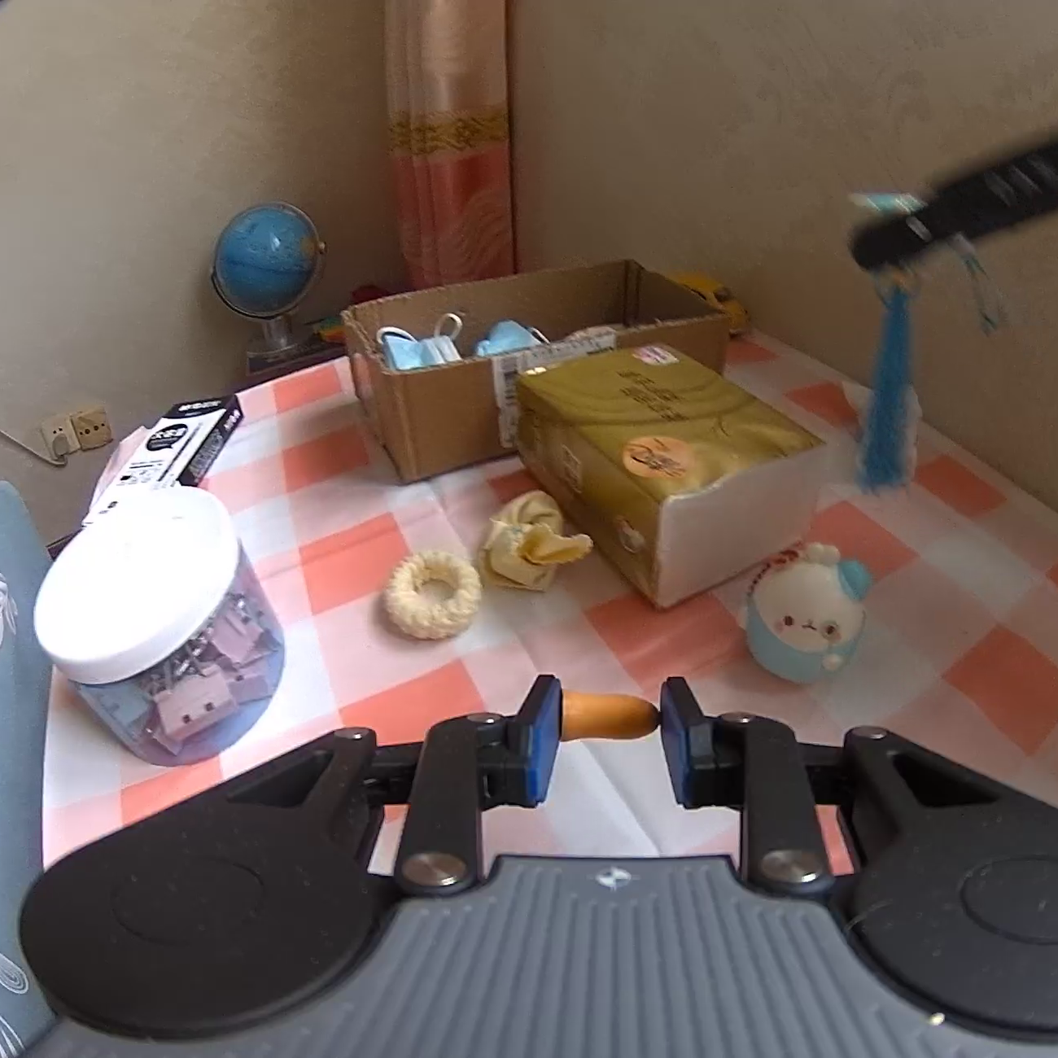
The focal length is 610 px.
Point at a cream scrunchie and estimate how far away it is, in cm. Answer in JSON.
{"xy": [422, 618], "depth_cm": 24.1}
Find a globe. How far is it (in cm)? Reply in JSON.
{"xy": [268, 251], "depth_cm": 82.8}
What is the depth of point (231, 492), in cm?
33.0
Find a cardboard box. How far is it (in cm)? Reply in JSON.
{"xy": [436, 420], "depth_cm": 30.9}
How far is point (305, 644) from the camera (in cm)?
24.3
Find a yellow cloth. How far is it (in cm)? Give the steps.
Location: (522, 553)
Endpoints: (489, 583), (561, 514)
Size in pixels = sqrt((561 - 489)**2 + (583 - 514)**2) = 100 px
Actual size ~ 4.4 cm
Depth = focal length * actual size / size in pixels = 610 * 4.4 / 100 = 26.8 cm
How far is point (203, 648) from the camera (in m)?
0.180
